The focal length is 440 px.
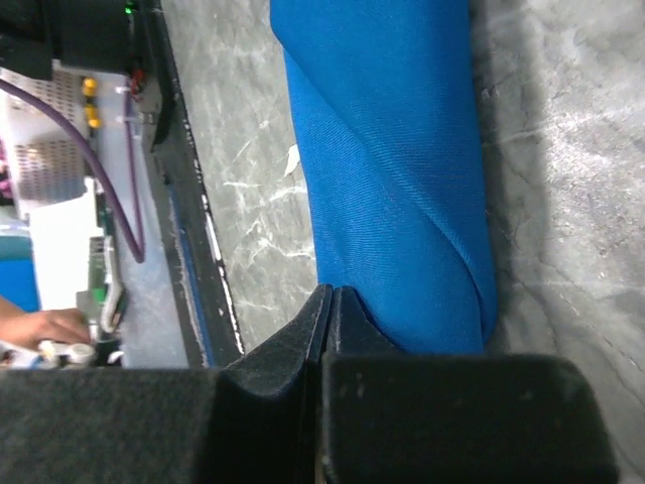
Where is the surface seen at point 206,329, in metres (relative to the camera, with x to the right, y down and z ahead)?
(-0.082, 0.062, 0.317)

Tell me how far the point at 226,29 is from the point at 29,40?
0.18 m

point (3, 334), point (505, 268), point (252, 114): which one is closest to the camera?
point (505, 268)

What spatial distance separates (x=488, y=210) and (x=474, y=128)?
0.02m

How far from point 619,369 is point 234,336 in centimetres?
22.3

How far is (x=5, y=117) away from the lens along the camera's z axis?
63.9 cm

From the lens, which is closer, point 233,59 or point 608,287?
point 608,287

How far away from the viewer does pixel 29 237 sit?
7.863ft

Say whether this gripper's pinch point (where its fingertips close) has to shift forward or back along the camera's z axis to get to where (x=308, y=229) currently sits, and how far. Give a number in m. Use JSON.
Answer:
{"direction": "forward", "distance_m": 0.037}

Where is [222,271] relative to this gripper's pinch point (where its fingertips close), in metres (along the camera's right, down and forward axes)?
(-0.068, 0.001, 0.135)

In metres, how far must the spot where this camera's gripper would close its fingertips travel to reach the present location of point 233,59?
0.16

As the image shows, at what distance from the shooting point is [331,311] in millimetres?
117

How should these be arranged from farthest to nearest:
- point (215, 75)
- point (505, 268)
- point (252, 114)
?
point (215, 75) > point (252, 114) > point (505, 268)

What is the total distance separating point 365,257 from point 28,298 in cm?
259.8

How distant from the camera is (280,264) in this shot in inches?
8.39

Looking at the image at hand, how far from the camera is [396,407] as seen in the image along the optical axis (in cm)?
3.1

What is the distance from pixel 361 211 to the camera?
0.403 feet

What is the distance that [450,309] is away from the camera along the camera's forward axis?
4.16 inches

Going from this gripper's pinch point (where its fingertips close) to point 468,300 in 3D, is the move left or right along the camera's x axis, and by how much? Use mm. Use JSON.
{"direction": "right", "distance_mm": 31}

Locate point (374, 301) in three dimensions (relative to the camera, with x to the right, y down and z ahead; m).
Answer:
(0.015, 0.017, 0.121)

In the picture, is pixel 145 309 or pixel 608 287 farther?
pixel 145 309

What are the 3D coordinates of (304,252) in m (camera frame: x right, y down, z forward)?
(-0.007, 0.005, 0.192)

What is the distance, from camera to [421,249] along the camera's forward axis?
0.11m

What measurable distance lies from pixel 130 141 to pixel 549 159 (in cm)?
47.5

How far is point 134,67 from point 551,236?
15.20 inches

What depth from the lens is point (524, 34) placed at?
0.317ft
